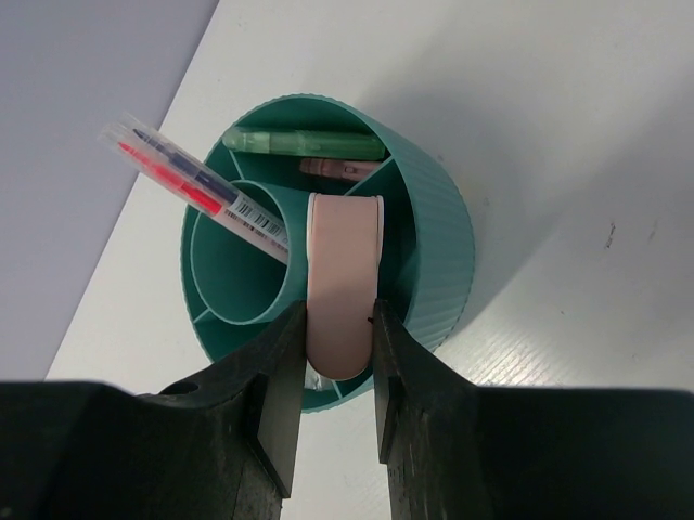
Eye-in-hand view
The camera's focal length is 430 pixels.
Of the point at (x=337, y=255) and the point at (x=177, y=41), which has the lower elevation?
point at (x=177, y=41)
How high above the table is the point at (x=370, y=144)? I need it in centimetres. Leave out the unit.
6.1
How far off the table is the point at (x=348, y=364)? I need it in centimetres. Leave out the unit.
12.7
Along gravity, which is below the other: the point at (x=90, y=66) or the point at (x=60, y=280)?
point at (x=60, y=280)
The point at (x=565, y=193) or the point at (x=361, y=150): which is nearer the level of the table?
point at (x=565, y=193)
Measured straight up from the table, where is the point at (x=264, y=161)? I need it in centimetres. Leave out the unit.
8.2
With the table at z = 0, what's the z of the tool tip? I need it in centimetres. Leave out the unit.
11.9
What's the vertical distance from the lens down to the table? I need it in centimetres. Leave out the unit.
24.2
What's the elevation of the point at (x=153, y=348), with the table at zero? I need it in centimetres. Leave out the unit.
0.0
